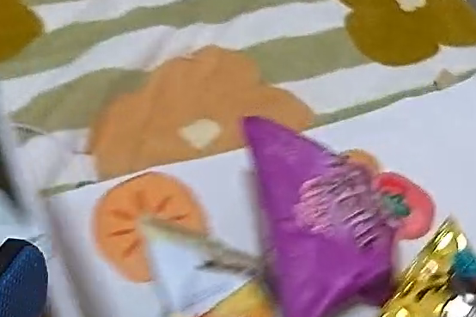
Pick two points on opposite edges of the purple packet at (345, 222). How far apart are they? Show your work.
Real span ≈ 8.3 cm
Endpoints: (258, 235), (393, 215)
Apparent span = sqrt((393 - 258)^2 + (235 - 215)^2) = 136 px
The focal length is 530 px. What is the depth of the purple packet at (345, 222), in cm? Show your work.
Depth = focal length * real span / apparent span = 530 * 8.3 / 136 = 32.3 cm
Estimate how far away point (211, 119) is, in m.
0.673
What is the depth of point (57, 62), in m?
0.677
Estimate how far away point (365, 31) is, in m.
0.814
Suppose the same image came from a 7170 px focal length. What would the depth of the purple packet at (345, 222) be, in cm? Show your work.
Depth = focal length * real span / apparent span = 7170 * 8.3 / 136 = 437.6 cm
